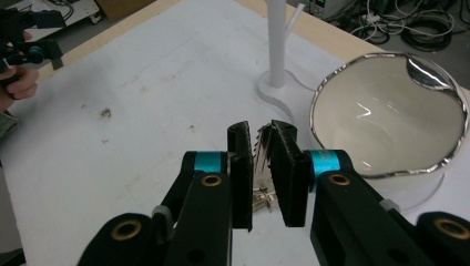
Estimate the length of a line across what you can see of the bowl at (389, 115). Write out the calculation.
Actual span: about 12.5 cm
Opposite edges: (334, 72), (450, 161)
Span in the image = sqrt((450 - 334)^2 + (161 - 72)^2) = 146 px
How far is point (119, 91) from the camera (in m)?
0.419
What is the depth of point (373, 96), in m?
0.269
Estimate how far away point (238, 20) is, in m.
0.470
